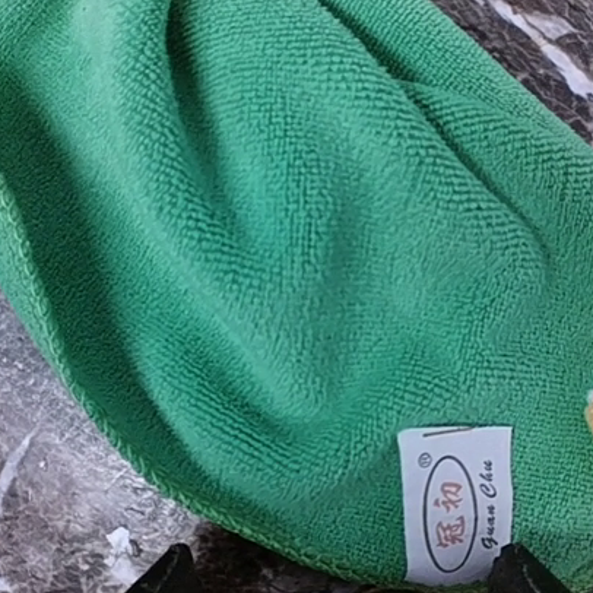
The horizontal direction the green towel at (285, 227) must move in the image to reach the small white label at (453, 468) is right.
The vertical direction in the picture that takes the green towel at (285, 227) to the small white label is down.
